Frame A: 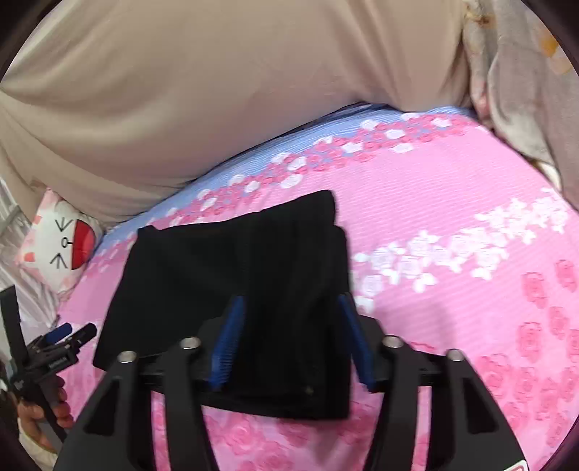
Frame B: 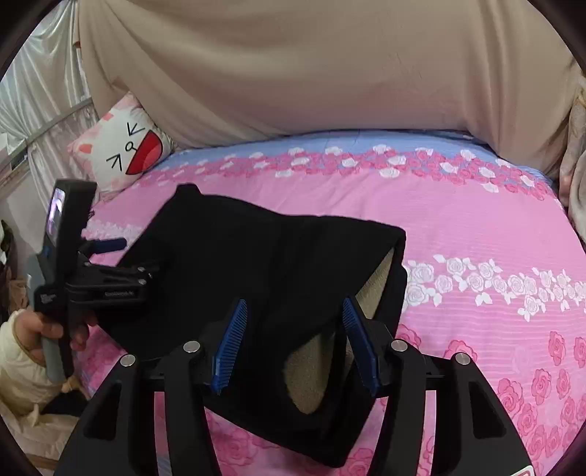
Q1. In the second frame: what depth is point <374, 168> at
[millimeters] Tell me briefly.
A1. 337 millimetres, roughly.

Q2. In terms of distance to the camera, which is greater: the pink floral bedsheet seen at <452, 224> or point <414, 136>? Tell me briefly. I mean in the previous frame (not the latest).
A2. Point <414, 136> is further.

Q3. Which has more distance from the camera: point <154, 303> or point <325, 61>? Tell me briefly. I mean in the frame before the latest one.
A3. That's point <325, 61>.

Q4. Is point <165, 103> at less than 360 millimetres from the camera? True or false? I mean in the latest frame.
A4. false

